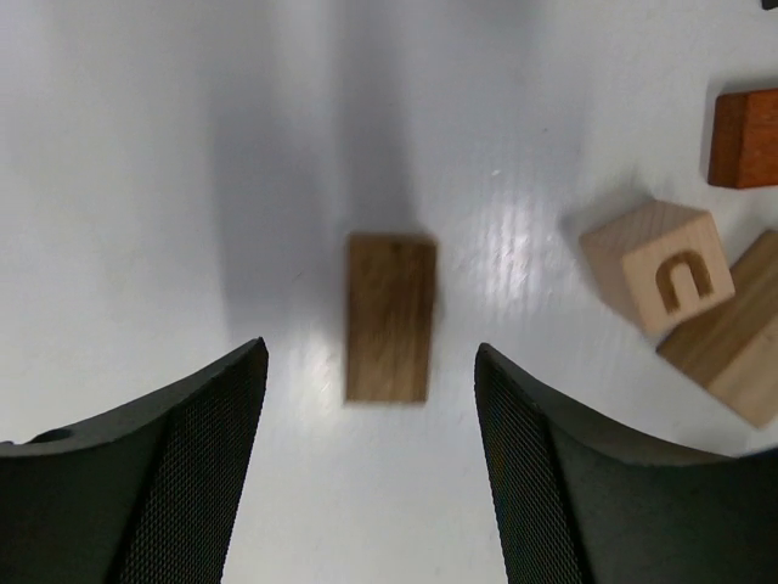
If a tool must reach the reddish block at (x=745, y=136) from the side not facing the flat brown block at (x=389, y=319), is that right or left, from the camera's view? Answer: Right.
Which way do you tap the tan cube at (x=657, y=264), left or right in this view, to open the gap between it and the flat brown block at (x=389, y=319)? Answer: Right.
